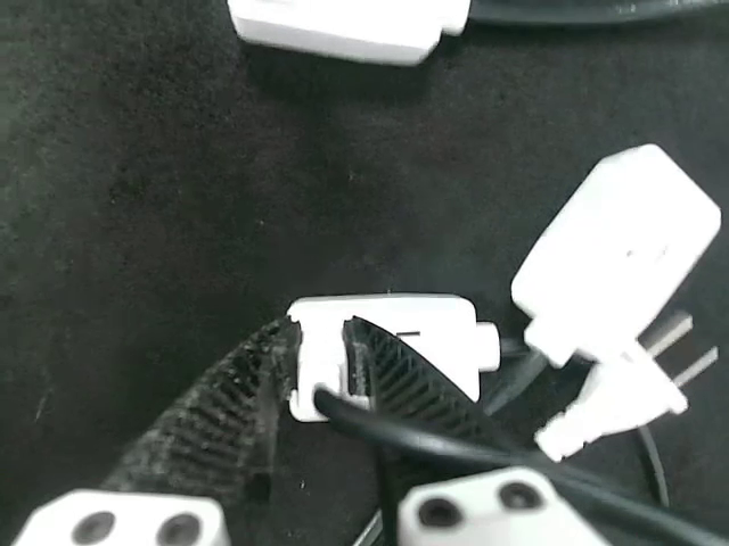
> Quick one: depth of the white connector block near (439, 322)? [cm] Roughly is fine.
about 13 centimetres
> Quick one: depth of the spot at pixel (337, 215)? [cm] Roughly is fine.
about 13 centimetres
> Quick one: depth of the spot at pixel (237, 155)? [cm] Roughly is fine.
about 13 centimetres
> Quick one: depth of the spot at pixel (352, 286)? [cm] Roughly is fine.
about 14 centimetres
> Quick one: depth of the spot at pixel (24, 123)? [cm] Roughly is fine.
about 12 centimetres
> Quick one: depth of the spot at pixel (161, 147)? [cm] Roughly is fine.
about 13 centimetres
> Estimate how far from the lens the spot at pixel (612, 34) is. [cm] Roughly is fine.
about 13 centimetres
